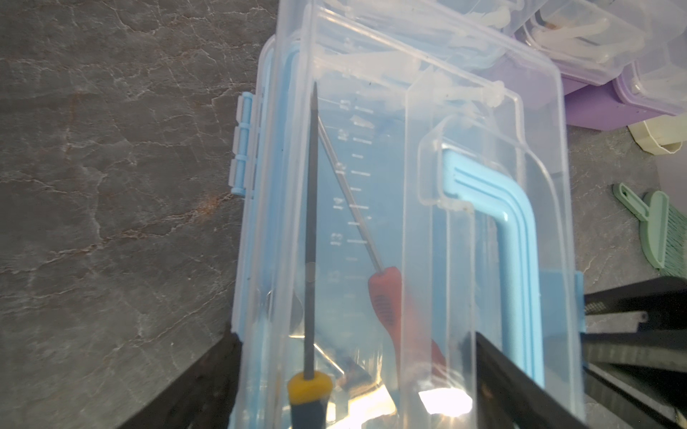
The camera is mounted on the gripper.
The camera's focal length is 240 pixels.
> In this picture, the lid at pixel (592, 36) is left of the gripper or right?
right
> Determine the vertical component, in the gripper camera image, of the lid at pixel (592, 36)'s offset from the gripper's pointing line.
up: 0.120 metres
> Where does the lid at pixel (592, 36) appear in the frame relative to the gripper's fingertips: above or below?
above
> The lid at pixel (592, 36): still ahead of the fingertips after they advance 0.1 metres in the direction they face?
yep
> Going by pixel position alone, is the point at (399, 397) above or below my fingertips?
below
